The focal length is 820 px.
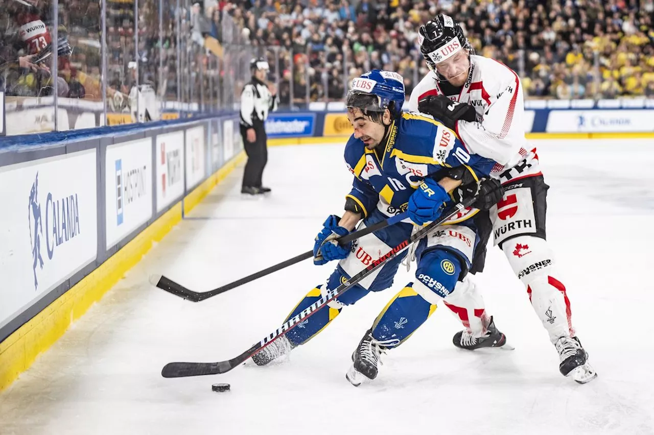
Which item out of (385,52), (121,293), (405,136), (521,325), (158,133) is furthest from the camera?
(385,52)

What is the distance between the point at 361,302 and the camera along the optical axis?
4062 mm

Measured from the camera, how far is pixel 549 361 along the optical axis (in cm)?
305

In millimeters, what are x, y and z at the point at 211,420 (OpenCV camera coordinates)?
(-340, 599, 2424)

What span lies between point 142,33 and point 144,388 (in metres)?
3.63

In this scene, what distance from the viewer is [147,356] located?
313 centimetres

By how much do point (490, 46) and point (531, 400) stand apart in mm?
17049

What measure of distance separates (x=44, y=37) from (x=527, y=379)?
91.9 inches

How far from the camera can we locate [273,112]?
17094mm

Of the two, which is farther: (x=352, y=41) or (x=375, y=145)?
(x=352, y=41)

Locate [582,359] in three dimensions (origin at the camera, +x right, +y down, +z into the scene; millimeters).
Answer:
(844, 471, 2721)

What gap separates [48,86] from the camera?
346 cm

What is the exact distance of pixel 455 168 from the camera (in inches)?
111

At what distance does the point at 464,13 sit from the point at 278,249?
1600cm

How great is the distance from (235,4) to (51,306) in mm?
16771

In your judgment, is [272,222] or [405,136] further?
[272,222]

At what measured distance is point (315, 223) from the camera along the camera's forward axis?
266 inches

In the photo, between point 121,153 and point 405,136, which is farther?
point 121,153

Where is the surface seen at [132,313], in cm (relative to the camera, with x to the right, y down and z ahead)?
(-90, 45, 381)

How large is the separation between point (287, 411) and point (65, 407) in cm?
69

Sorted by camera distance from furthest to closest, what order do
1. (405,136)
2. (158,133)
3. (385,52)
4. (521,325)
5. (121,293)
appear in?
(385,52) > (158,133) > (121,293) > (521,325) > (405,136)

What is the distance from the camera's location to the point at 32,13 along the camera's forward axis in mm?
3186

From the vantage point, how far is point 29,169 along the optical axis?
295cm
